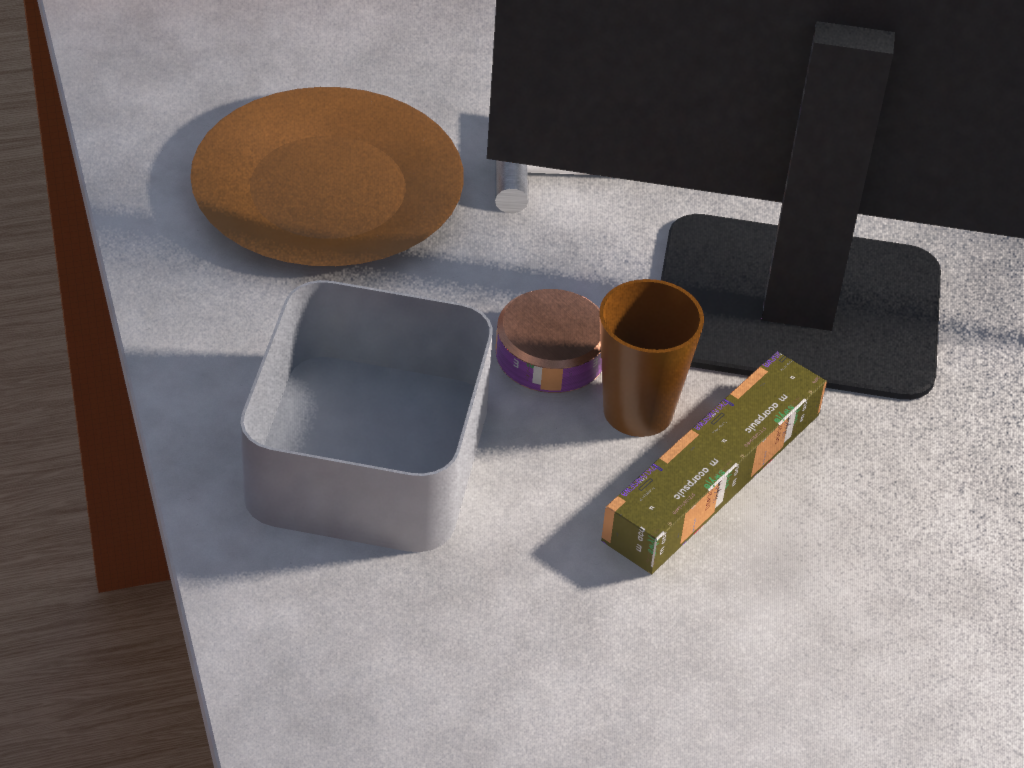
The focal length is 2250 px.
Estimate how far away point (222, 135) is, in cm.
185.7
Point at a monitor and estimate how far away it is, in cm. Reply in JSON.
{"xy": [792, 139], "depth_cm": 165.1}
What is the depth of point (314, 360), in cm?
170.2
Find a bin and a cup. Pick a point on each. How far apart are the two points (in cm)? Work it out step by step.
Bin: pixel (367, 411), depth ≈ 166.9 cm
Cup: pixel (642, 373), depth ≈ 161.0 cm
Gap across the image ≈ 20.3 cm
Depth gap = 166.9 - 161.0 = 5.9 cm
Total distance = √(gap across the image² + depth gap²) = √(20.3² + 5.9²) = 21.1 cm
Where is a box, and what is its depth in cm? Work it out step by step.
Position in the image: (712, 462)
Opposite edges: (687, 433), (740, 488)
Apparent span = √((740 - 687)² + (488 - 433)²) = 76 px
True span ≈ 5.6 cm
Distance from the camera = focal length × true span / apparent span = 2250 × 5.6 / 76 = 165.8 cm
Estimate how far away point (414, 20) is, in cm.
200.5
